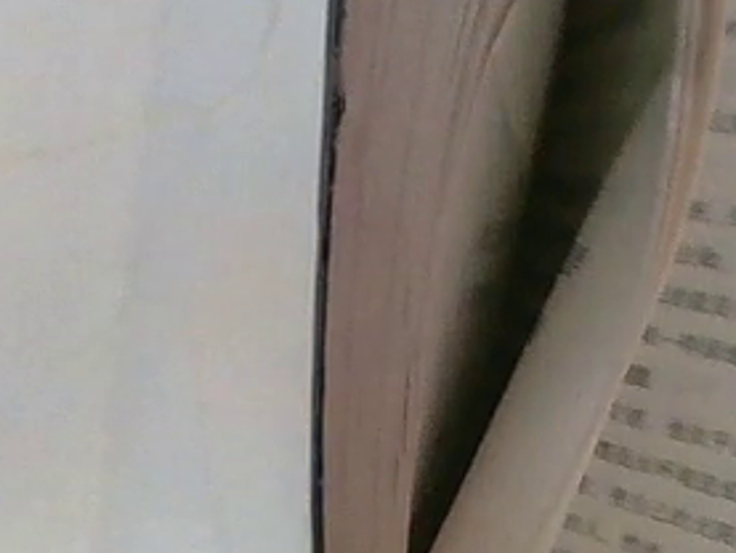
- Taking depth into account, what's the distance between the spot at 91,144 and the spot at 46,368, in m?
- ~0.081 meters
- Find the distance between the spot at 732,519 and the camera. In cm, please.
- 17.3 centimeters.
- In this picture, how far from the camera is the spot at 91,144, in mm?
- About 337 millimeters from the camera.
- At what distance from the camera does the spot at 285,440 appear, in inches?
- That's 10.3 inches.
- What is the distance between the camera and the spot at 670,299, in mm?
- That's 181 millimeters.
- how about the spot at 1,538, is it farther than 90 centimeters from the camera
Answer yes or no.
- no
